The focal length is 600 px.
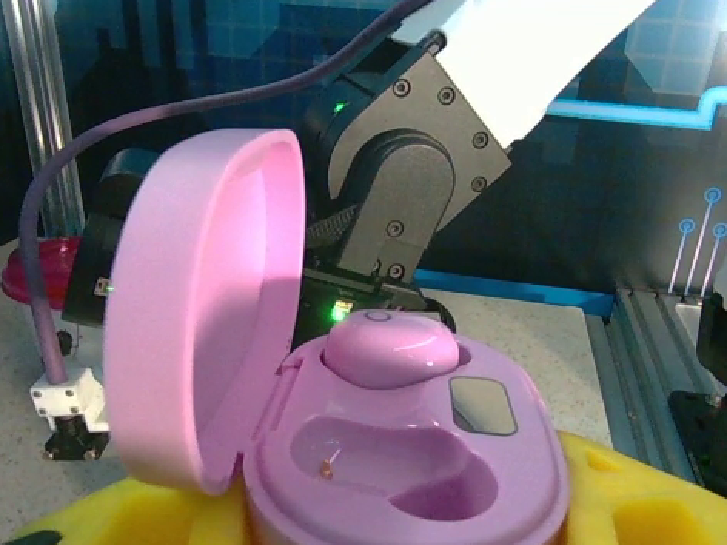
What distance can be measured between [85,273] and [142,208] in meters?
0.167

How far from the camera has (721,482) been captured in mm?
400

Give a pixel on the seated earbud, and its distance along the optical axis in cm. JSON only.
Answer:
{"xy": [385, 347], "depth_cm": 8.9}

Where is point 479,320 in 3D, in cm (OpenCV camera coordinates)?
(12.2, 5.0, 62.3)

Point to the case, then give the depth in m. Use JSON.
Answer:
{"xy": [413, 531], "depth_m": 0.065}

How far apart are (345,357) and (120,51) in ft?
2.483

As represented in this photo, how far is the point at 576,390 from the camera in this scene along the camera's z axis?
518 millimetres

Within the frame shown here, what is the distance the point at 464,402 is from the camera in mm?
84

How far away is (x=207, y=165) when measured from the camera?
0.071 metres

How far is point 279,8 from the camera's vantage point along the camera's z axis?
2.184ft

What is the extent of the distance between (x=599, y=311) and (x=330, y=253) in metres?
0.562

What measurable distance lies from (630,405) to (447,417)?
1.622 feet

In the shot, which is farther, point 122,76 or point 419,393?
point 122,76

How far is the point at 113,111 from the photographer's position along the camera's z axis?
2.512 feet

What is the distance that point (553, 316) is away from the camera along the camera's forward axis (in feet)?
2.090

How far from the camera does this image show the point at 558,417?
48.5 cm

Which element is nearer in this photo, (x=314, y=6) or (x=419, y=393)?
(x=419, y=393)

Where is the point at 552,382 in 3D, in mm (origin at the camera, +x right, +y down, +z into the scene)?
(168, 98, 529)

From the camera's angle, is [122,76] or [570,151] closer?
[570,151]
